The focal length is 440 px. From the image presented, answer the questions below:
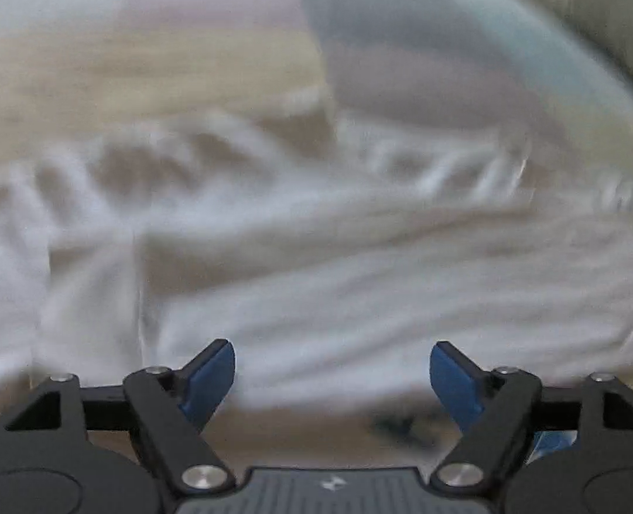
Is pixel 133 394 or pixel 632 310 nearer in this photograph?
pixel 133 394

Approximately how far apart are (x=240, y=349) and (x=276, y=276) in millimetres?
37

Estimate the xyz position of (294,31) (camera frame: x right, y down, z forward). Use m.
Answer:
(-0.019, -0.178, 0.313)

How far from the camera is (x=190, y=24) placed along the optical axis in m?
0.29

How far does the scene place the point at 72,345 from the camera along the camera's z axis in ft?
0.46

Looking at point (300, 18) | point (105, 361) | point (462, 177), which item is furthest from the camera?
point (300, 18)

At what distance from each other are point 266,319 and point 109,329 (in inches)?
2.44

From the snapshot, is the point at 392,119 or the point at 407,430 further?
the point at 392,119

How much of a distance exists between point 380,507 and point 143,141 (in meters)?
0.21

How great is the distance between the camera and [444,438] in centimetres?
15.7

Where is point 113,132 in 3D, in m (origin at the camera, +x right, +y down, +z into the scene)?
(-0.109, -0.066, 0.210)

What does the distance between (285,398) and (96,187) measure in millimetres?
131

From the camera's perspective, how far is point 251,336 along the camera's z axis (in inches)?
6.48

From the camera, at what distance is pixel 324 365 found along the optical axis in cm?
16.5

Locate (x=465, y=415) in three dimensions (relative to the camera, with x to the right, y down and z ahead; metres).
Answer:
(0.039, 0.042, 0.105)

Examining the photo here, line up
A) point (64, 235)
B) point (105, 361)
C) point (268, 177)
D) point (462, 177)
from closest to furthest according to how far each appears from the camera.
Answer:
1. point (105, 361)
2. point (64, 235)
3. point (268, 177)
4. point (462, 177)

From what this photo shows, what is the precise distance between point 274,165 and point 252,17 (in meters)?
0.18

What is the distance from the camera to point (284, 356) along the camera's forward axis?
16.3 cm

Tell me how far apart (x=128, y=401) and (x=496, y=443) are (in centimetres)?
7.6

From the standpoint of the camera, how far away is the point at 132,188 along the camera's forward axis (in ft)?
0.63

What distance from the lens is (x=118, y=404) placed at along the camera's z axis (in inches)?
3.45

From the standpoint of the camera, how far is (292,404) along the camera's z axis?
153 mm

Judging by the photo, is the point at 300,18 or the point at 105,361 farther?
the point at 300,18
